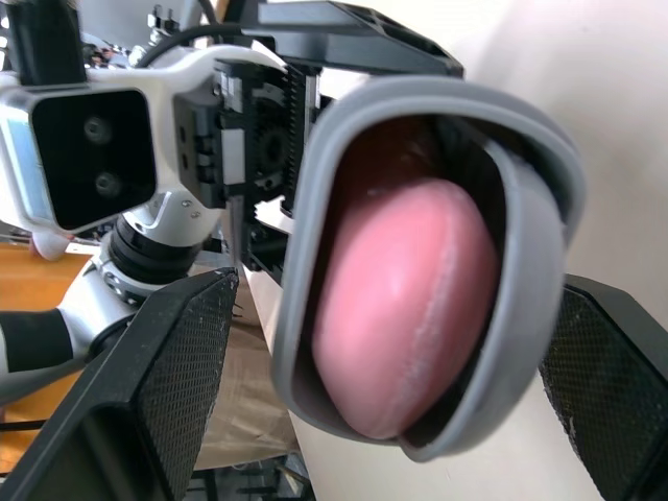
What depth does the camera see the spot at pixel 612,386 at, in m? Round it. 0.06
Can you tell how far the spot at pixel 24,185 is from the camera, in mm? 109
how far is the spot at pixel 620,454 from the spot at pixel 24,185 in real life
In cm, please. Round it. 15
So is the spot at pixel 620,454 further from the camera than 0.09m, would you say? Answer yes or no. No
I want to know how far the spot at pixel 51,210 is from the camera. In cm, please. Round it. 11
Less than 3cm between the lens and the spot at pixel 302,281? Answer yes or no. No
